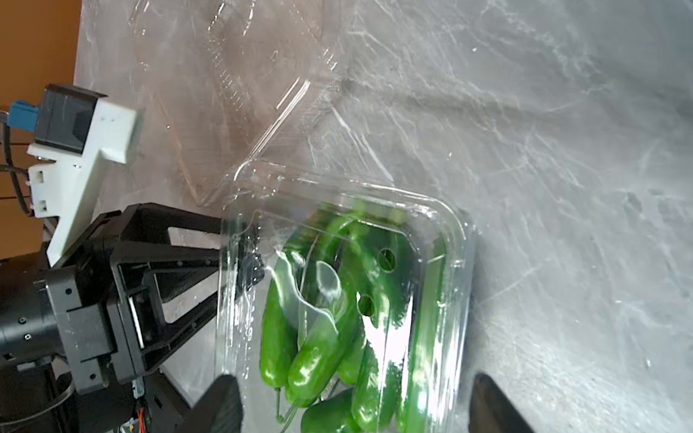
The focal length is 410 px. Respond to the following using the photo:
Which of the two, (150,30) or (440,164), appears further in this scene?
(150,30)

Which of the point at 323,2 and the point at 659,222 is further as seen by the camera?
the point at 323,2

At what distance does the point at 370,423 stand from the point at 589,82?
0.619 feet

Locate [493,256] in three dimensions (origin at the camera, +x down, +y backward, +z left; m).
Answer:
(0.018, -0.209, -0.074)

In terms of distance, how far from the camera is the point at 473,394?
9.6 cm

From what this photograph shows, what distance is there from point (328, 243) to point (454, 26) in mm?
127

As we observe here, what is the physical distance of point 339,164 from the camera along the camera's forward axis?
26.5 centimetres

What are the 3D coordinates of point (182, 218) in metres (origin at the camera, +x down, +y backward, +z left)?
(-0.001, -0.294, 0.116)

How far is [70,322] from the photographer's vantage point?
21.8 centimetres

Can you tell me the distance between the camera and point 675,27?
0.15 metres

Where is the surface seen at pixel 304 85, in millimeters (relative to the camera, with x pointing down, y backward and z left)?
(-86, -277, 29)

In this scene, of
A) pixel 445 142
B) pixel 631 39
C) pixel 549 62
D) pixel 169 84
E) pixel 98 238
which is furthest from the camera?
pixel 169 84

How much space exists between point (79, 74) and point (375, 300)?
1.680ft

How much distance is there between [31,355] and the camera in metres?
0.24

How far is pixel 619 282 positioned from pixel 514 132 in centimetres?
7.5

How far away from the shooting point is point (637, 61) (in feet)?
0.53

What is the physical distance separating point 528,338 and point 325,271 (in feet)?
0.34

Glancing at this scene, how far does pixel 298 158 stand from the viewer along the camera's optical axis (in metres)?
0.29

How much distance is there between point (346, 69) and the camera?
254 millimetres

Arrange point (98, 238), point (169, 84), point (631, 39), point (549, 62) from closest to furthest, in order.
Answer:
point (631, 39) < point (549, 62) < point (98, 238) < point (169, 84)

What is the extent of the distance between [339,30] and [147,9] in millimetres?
261

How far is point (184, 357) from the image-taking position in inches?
15.70

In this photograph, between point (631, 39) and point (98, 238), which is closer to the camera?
point (631, 39)
